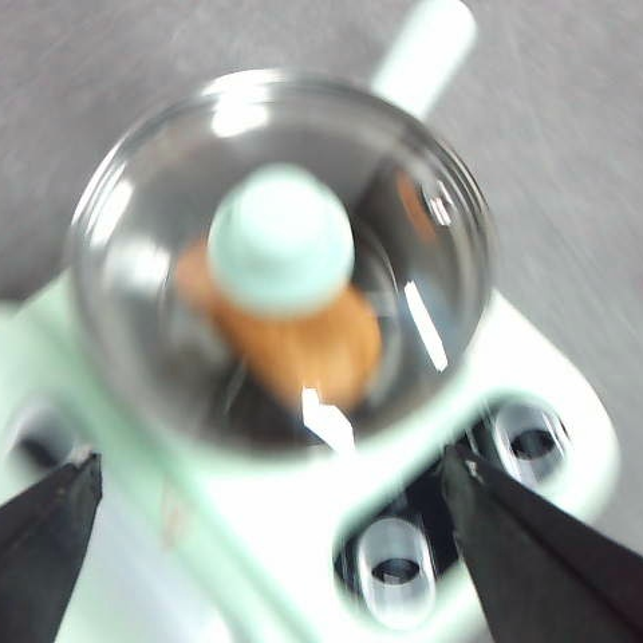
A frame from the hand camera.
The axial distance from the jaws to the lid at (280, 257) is 3.2 inches.
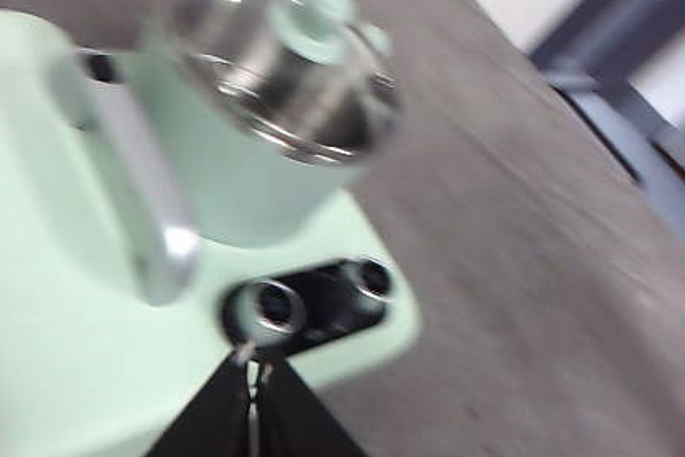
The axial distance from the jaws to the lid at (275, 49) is 13.1 inches.
